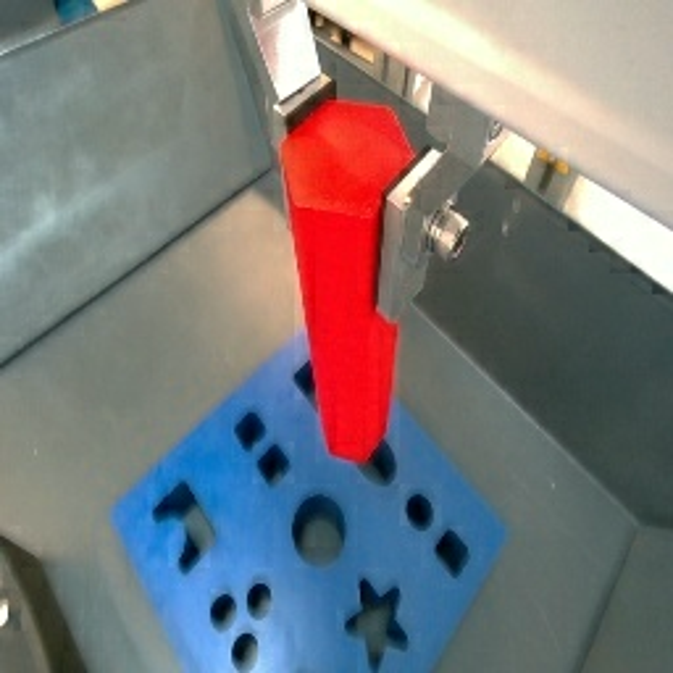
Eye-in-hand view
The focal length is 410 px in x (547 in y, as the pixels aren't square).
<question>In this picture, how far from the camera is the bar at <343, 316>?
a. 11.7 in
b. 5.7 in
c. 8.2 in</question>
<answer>b.</answer>
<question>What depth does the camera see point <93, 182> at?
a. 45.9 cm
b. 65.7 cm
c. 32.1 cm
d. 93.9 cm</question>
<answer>a.</answer>
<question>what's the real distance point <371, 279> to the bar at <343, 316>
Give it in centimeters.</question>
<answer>1.8 cm</answer>
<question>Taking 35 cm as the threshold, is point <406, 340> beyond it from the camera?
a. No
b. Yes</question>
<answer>b.</answer>
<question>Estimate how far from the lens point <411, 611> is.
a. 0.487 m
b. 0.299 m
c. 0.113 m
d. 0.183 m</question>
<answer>b.</answer>
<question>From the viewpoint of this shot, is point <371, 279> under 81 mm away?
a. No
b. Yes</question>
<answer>a.</answer>
